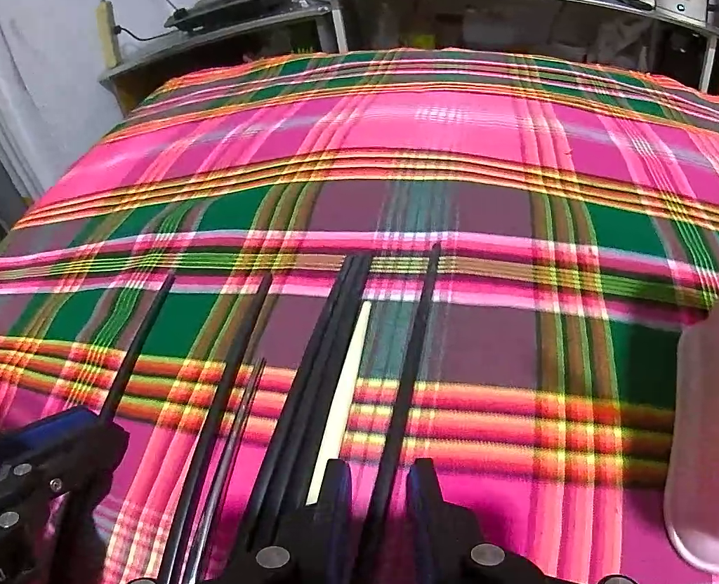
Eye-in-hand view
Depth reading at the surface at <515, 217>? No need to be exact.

Approximately 191mm.

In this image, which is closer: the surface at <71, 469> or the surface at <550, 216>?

The surface at <71, 469>.

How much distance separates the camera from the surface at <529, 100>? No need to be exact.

Approximately 293mm.

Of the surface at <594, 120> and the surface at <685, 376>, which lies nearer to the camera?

The surface at <685, 376>.

